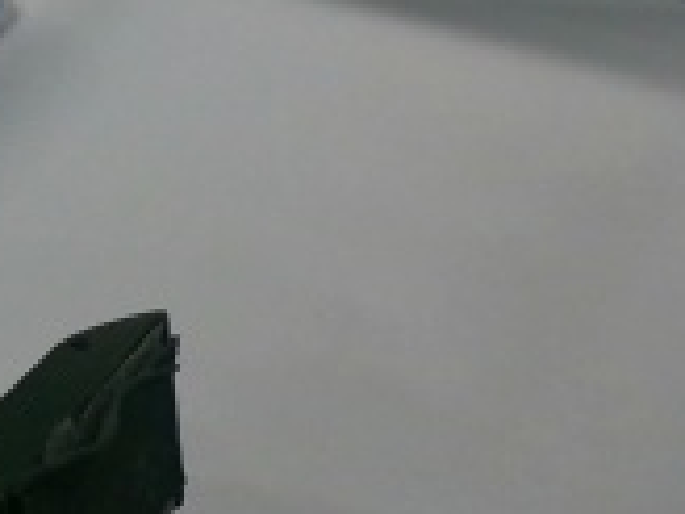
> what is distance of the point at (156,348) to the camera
0.092 metres
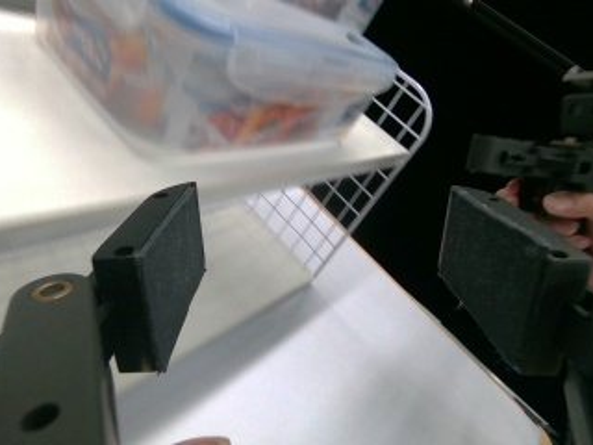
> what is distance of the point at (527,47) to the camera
1.019 metres
